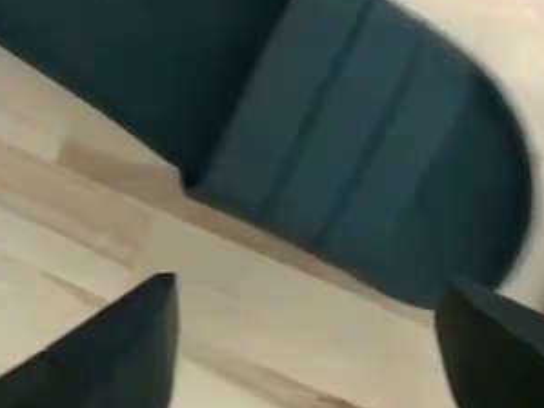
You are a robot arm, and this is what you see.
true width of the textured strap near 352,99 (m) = 0.063
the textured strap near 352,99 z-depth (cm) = 18.1
